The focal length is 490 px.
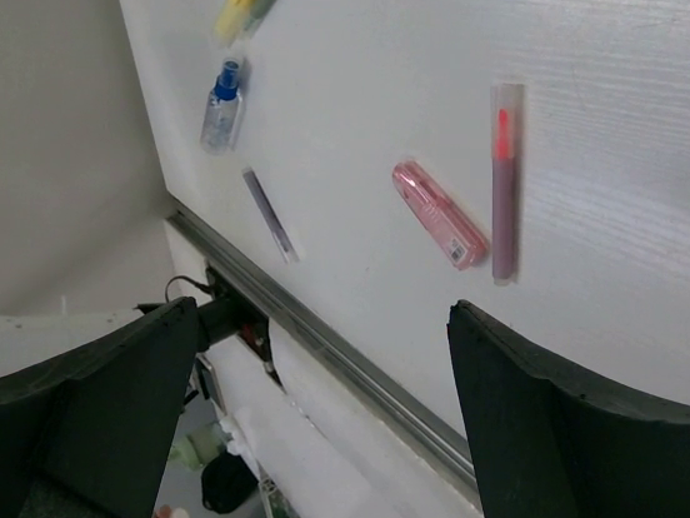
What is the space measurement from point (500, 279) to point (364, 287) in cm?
16.5

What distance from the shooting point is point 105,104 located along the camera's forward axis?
0.787 meters

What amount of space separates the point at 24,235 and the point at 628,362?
86.8cm

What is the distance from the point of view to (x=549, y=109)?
24.1 cm

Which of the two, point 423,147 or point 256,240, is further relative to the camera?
point 256,240

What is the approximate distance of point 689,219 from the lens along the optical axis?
0.210 m

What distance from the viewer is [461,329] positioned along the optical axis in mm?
134

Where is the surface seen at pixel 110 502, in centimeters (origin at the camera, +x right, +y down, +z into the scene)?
(-4.6, 4.7, 9.5)

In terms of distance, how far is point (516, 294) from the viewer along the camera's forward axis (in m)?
0.305

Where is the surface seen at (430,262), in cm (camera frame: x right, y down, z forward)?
(6.2, 0.2, 35.9)

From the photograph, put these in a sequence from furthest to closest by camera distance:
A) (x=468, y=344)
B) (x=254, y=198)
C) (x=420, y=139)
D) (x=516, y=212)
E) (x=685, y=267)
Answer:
(x=254, y=198) > (x=420, y=139) > (x=516, y=212) > (x=685, y=267) > (x=468, y=344)

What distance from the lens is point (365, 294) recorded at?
450 mm

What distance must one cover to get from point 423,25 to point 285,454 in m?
0.776

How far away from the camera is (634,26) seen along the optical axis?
0.198 meters

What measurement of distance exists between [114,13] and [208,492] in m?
2.549

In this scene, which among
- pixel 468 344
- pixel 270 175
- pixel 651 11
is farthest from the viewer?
pixel 270 175

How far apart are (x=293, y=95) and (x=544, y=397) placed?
389mm

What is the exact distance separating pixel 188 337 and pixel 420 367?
1.019 ft

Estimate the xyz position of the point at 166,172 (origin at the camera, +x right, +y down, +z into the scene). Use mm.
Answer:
(-303, -148, 826)

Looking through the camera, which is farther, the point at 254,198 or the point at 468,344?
the point at 254,198

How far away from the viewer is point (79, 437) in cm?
8.4

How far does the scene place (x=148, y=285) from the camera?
972mm

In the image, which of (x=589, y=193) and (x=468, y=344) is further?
(x=589, y=193)
